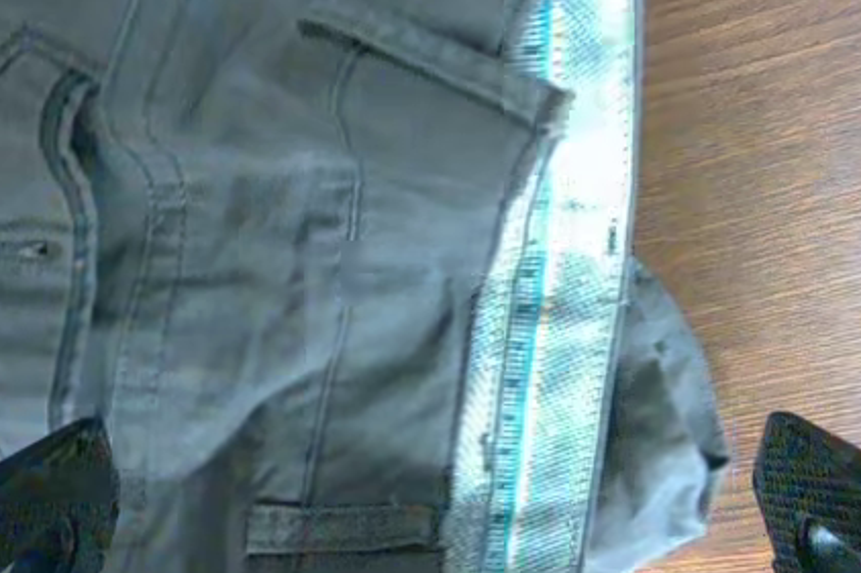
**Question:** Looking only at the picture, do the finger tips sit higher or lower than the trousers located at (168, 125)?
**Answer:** Lower

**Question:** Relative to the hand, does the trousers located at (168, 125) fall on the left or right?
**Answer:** Left

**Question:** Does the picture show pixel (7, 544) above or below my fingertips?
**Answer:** Below

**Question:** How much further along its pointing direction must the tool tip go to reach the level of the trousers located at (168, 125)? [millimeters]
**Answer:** About 114 millimeters

